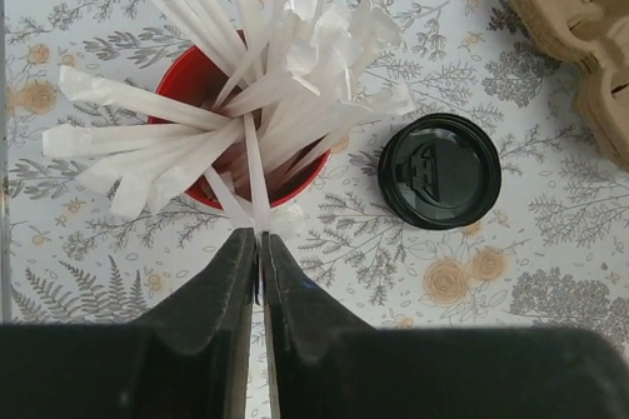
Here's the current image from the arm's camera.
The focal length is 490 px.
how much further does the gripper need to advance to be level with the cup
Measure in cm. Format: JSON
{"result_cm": 15.0}
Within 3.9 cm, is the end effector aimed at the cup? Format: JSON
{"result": false}
